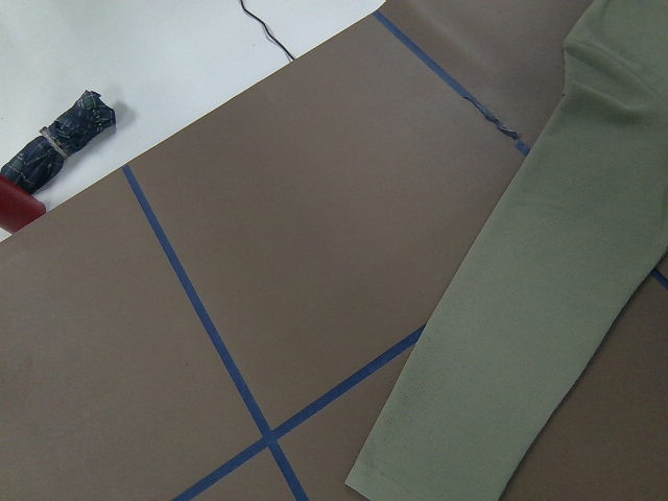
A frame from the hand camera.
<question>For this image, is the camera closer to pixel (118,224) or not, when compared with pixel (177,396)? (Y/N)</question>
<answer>N</answer>
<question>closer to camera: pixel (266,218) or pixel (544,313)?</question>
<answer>Pixel (544,313).</answer>
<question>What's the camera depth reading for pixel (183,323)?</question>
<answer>Maybe 532 mm.</answer>
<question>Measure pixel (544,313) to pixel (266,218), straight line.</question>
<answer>315 mm</answer>
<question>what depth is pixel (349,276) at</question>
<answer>523 mm, roughly.</answer>
